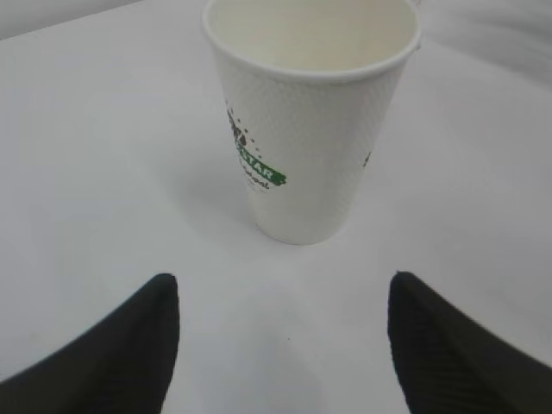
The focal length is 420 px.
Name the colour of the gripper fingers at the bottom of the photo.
black
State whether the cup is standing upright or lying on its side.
The cup is standing upright.
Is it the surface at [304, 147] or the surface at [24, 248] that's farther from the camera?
the surface at [24, 248]
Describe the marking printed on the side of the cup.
It has a dark green printed logo that includes the letters "STAR" on a green band.
